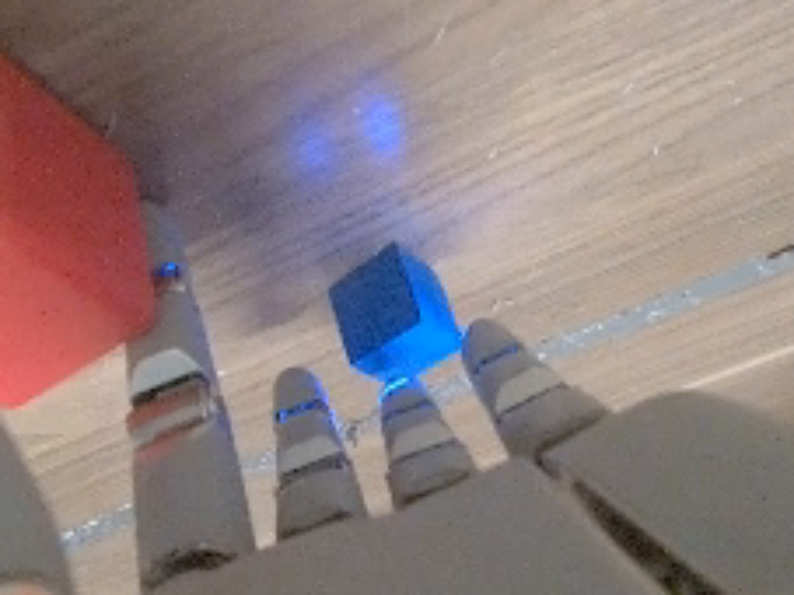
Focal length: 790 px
For someone behind the camera facing the same way, is the red block at column 29, row 218 on their left-hand side? Format: JSON
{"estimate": "yes"}
If the red block at column 29, row 218 stays put and the small blue cube at column 393, row 316 is nudged so they touch, which way is the small blue cube at column 393, row 316 nudged, left or right, as the camera sees it? Format: JSON
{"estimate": "left"}
With +z pointing forward from the camera, does the red block at column 29, row 218 have the lesser z coordinate compared with the small blue cube at column 393, row 316? Format: JSON
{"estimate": "yes"}
If the small blue cube at column 393, row 316 gets picked up only if it is not closer to the camera than the red block at column 29, row 218, does the small blue cube at column 393, row 316 get picked up? Format: JSON
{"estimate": "yes"}
Turn the image a quarter turn anticlockwise: which of the small blue cube at column 393, row 316 or the red block at column 29, row 218 is then nearer the left-hand edge? Format: JSON
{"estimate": "the red block"}
